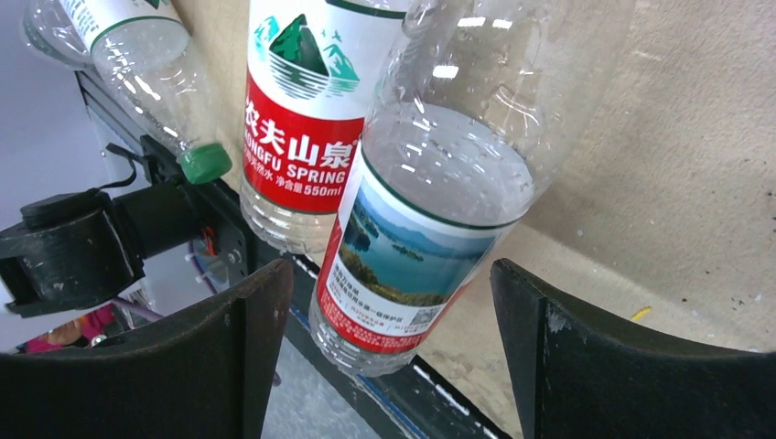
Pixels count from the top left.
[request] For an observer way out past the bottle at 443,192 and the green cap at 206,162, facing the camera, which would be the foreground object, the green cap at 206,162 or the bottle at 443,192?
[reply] the green cap
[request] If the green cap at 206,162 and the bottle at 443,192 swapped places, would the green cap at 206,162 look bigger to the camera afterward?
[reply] yes
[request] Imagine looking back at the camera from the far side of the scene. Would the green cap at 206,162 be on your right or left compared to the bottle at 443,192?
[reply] right
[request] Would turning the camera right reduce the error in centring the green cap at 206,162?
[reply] no
